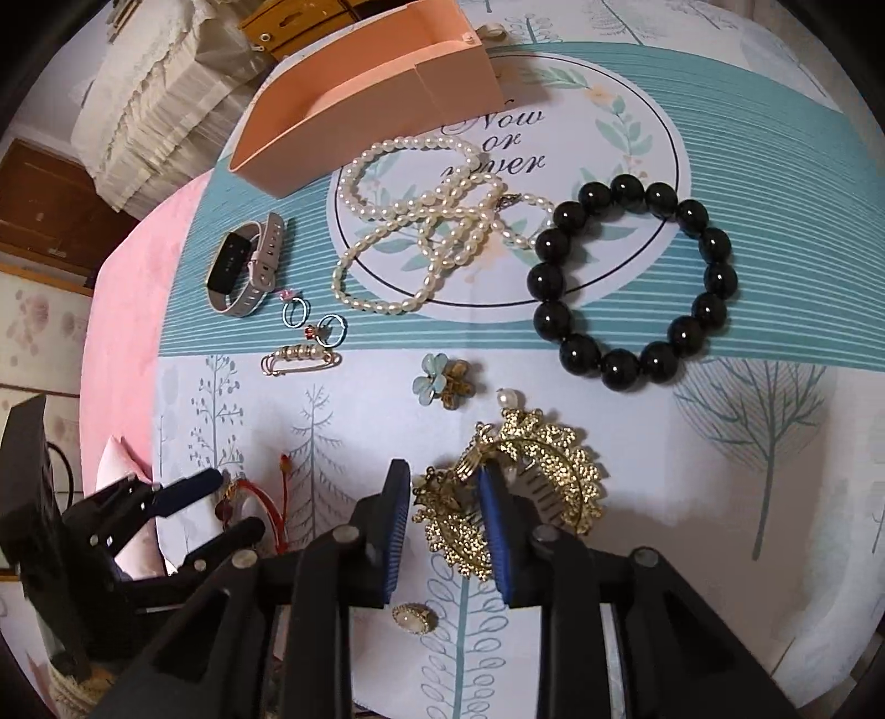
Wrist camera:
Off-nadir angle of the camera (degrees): 23°
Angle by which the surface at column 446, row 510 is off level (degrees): 10°
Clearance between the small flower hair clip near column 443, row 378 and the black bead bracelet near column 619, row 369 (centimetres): 3 cm
